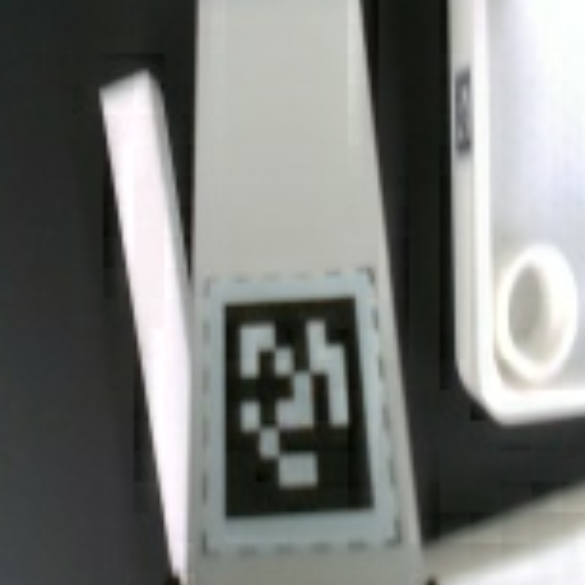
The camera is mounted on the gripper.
Give a pixel on any tabletop, and its distance along the optical axis in millimetres. If it isn't there, say "absent". Answer: x=552, y=468, 292 mm
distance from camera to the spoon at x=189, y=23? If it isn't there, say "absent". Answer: absent
